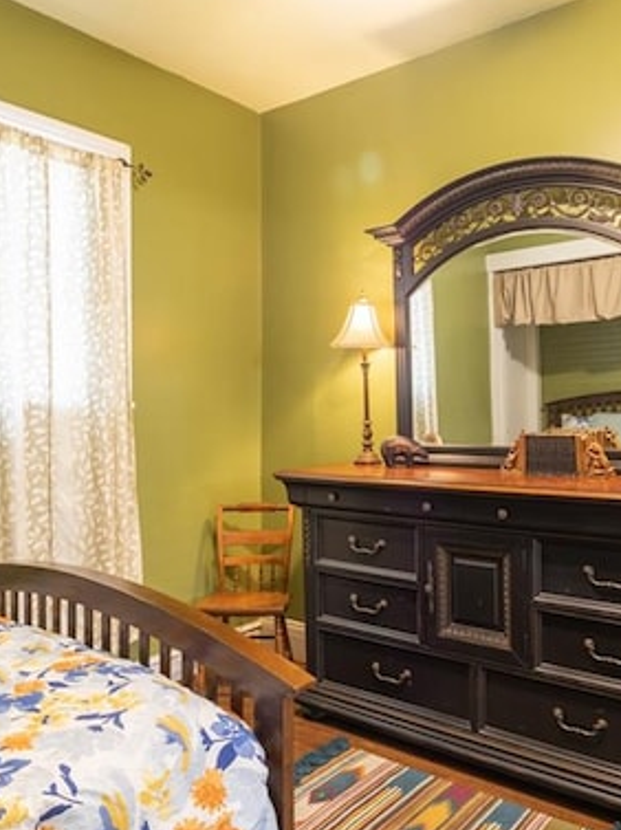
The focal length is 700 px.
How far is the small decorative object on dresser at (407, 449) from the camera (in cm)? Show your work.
Edges: (380, 454), (428, 453)
True span ≈ 19.5 cm
Apparent span = √((428 − 380)² + (454 − 453)²) = 48 px
Distance = focal length × true span / apparent span = 700 × 19.5 / 48 = 284.4 cm
